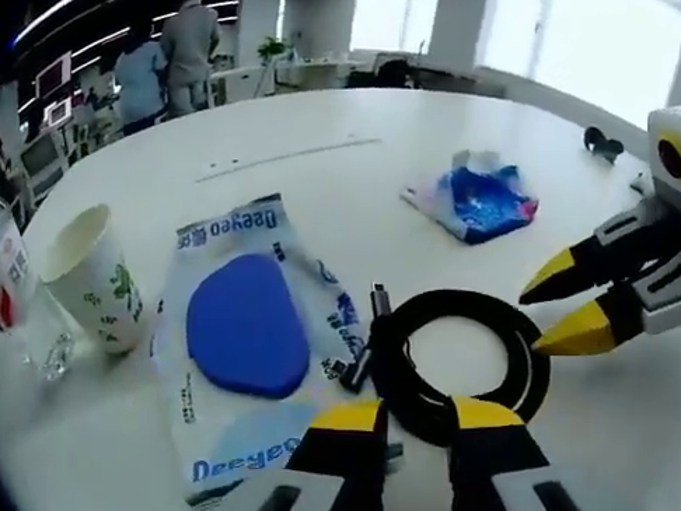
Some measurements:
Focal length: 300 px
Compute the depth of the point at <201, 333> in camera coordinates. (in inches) About 6.5 in
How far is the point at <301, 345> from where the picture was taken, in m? About 0.162 m
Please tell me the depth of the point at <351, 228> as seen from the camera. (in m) About 0.263 m
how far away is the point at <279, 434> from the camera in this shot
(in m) About 0.122 m
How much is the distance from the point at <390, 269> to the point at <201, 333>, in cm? About 14.2 cm
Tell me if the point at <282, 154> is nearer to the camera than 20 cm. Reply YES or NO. NO
